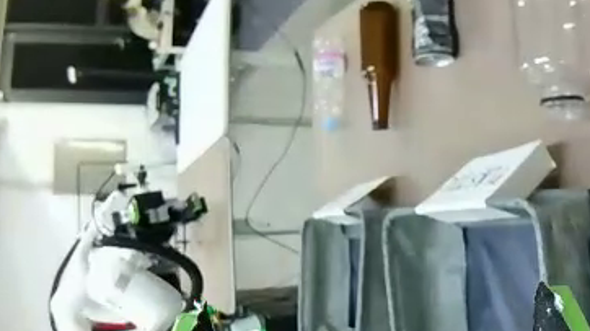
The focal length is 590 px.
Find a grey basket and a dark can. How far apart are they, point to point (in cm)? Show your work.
Grey basket: at (424, 248), depth ≈ 71.1 cm
Dark can: at (435, 36), depth ≈ 72.8 cm
Offset in the image plane ≈ 26.4 cm
Depth offset = 72.8 − 71.1 = 1.7 cm
Total distance = √(offset in the image plane² + depth offset²) = √(26.4² + 1.7²) = 26.5 cm
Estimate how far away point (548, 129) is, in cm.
58.6
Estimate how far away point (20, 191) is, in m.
4.020
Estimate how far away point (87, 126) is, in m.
4.210
